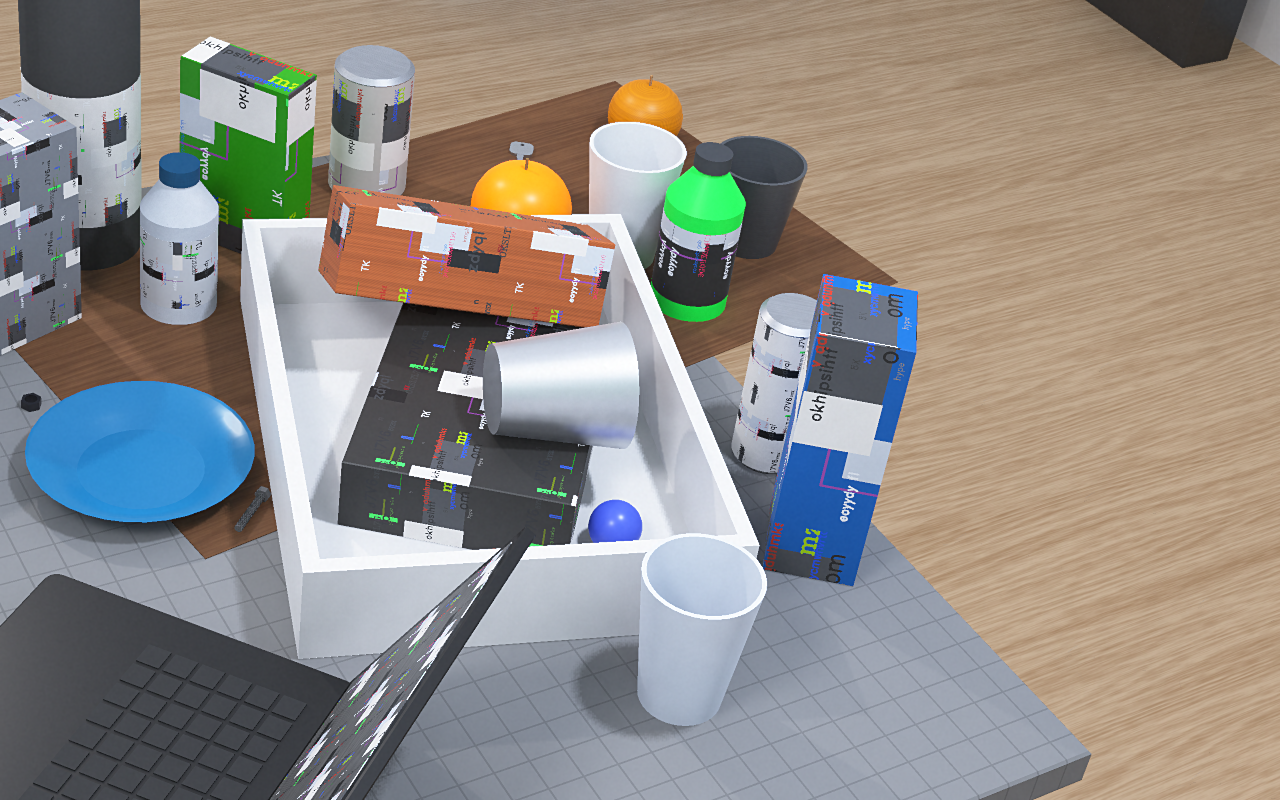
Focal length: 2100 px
Operator: If I drew a straight line from the point at (660, 564) to the bolt near (255, 504), how long would it be? Answer in feet.
Robot: 1 foot.
Operator: Camera-to-nut near (28, 400) range? Answer in feet.
Robot: 5 feet.
Operator: Estimate the camera's range to the bolt near (255, 504). Answer in feet.
Robot: 5 feet.
Operator: Tell me how far it is between the nut near (28, 400) and the box near (841, 428). Answer in feet.
Robot: 2 feet.
Operator: The plate near (139, 451) and the point at (1018, 545): which of them is farther from the lens?
Robot: The point at (1018, 545).
Operator: Distance of the plate near (139, 451) relative to the point at (770, 169)? Answer in feet.
Robot: 2 feet.
Operator: Depth reading at the box near (841, 428)? Answer in feet.
Robot: 5 feet.
